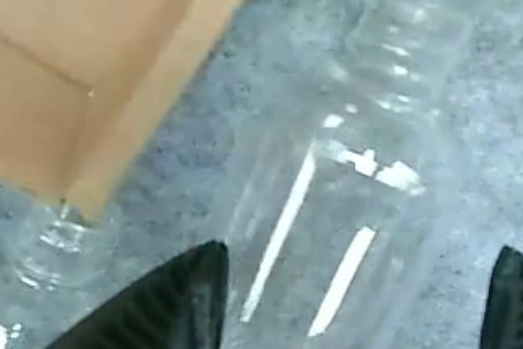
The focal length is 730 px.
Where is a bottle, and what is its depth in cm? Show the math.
Position in the image: (338, 191)
Edge pixels: (218, 217), (402, 309)
Size in pixels = √((402 − 218)² + (309 − 217)²) = 206 px
Physical size ≈ 4.7 cm
Depth = focal length × physical size ÷ size in pixels = 730 × 4.7 ÷ 206 = 16.7 cm
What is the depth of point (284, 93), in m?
0.149
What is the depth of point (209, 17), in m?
0.103
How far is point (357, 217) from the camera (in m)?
0.160
